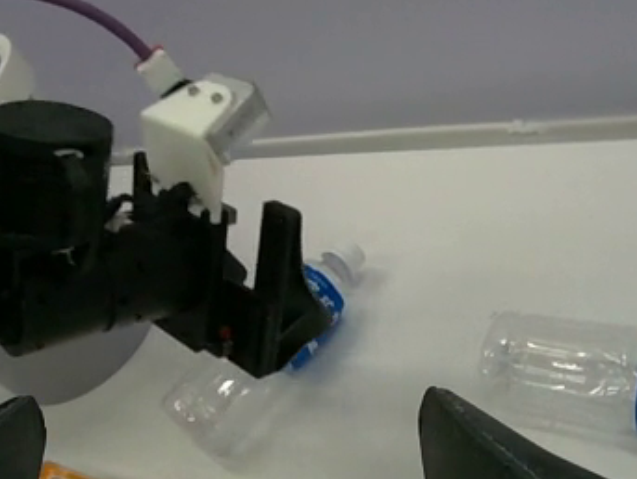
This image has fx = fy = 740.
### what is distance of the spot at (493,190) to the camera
Roughly 65.9 cm.

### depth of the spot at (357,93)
Roughly 77.3 cm.

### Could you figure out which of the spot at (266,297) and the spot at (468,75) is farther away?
The spot at (468,75).

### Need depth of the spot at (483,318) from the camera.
Roughly 56.2 cm.

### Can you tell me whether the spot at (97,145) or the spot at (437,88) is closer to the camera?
The spot at (97,145).

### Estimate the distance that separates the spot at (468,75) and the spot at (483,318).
Roughly 25.3 cm.

